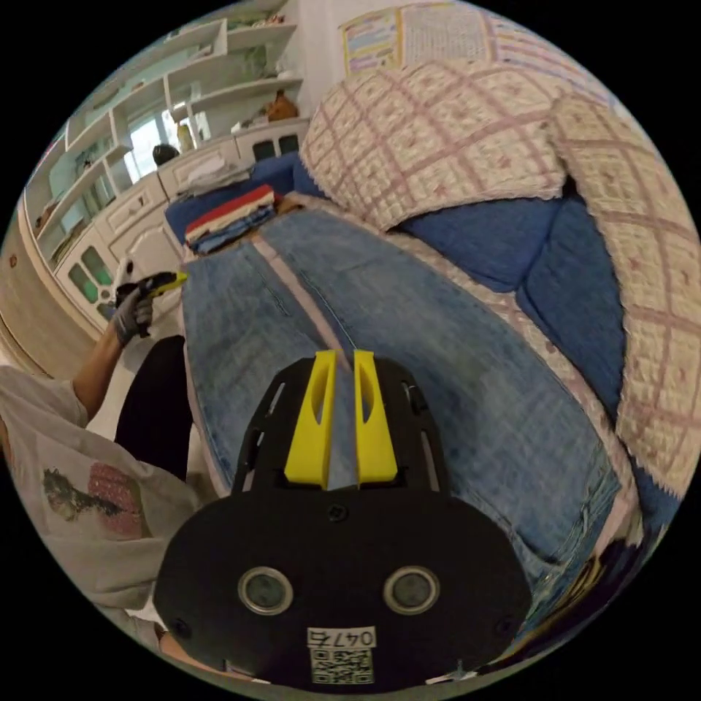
Along the optical axis, what's the offset from the spot at (285, 247) to the spot at (266, 212)?
Answer: The spot at (266, 212) is farther by 0.089 meters.
which is nearer, the spot at (223, 274) or the spot at (250, 382)
Answer: The spot at (250, 382) sits closer.
From the camera's point of view, is the spot at (488, 271) more than 0.2 meters away? Answer yes or no.
Answer: yes
I need the actual distance from the spot at (250, 382) to the spot at (494, 322), not the on-screen one.
Answer: Just about 0.481 meters.
i need the depth for the spot at (484, 353)
Answer: Estimated at 0.324 meters.
Determine the distance from the spot at (488, 271) to the spot at (285, 247).
Answer: They're about 0.544 meters apart.
